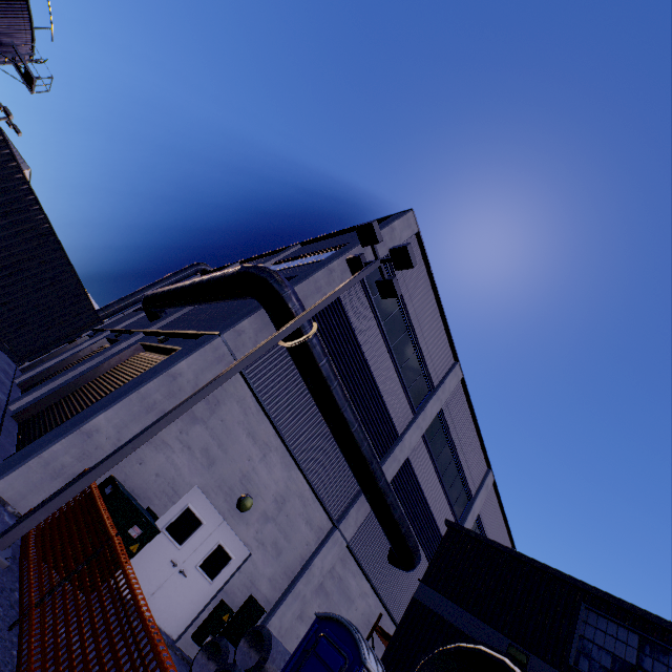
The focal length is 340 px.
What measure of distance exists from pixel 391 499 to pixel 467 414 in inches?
350

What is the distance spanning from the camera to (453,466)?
18.0m

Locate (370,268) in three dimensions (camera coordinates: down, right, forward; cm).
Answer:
(-201, 101, 995)

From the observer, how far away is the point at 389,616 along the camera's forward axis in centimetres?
1425

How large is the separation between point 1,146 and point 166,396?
5642 mm

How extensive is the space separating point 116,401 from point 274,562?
273 inches

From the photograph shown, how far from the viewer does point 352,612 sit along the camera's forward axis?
500 inches

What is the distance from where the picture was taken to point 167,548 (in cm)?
832

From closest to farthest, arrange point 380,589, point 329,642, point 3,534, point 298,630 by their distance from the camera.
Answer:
point 3,534 < point 329,642 < point 298,630 < point 380,589

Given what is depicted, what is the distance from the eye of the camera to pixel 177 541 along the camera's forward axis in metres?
8.51

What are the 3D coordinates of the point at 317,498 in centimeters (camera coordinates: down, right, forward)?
(544, -62, 1127)

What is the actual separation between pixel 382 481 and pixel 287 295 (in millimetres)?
7176

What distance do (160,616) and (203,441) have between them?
168 inches

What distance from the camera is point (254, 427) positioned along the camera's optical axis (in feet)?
32.0

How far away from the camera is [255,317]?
9.47m

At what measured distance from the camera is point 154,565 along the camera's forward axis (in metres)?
8.13

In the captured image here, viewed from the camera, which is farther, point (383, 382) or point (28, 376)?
point (28, 376)

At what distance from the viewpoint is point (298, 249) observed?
64.8 ft

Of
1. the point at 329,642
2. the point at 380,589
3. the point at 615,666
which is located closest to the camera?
the point at 329,642

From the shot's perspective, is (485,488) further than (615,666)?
Yes

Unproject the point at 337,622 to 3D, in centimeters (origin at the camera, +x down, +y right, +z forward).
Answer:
(623, 3, 732)

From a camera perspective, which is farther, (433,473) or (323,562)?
(433,473)

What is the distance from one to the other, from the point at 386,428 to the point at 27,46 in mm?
32792
